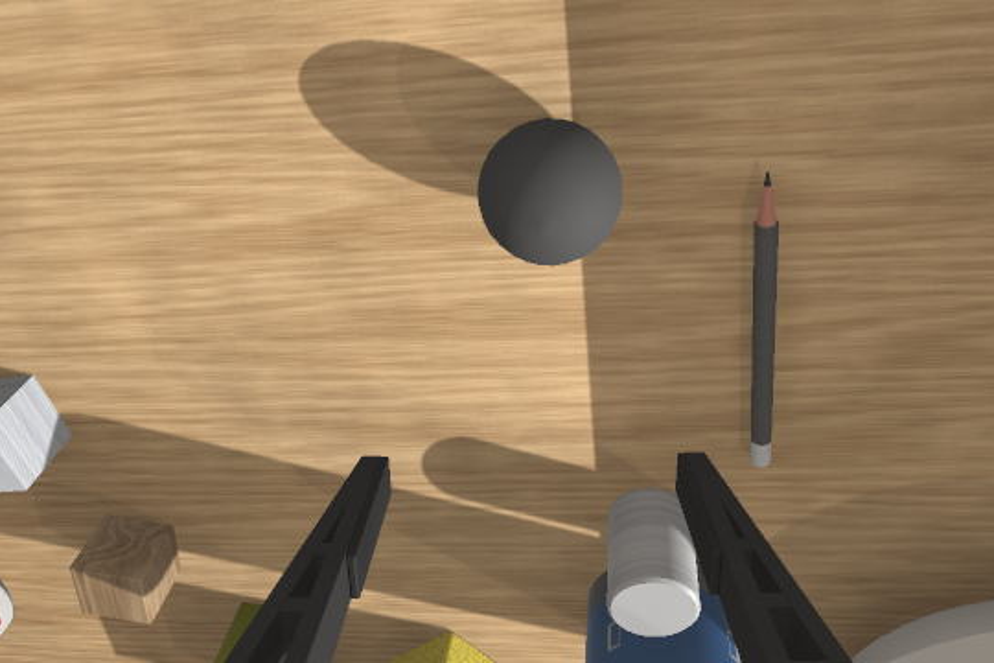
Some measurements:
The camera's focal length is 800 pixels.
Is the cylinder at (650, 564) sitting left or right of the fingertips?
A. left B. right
B.
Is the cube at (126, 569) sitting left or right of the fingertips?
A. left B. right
A.
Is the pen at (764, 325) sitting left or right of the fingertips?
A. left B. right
B.
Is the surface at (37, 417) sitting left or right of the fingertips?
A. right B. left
B.
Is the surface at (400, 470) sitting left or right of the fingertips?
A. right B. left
B.
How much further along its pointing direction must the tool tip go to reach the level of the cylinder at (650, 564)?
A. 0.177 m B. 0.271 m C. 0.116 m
C.
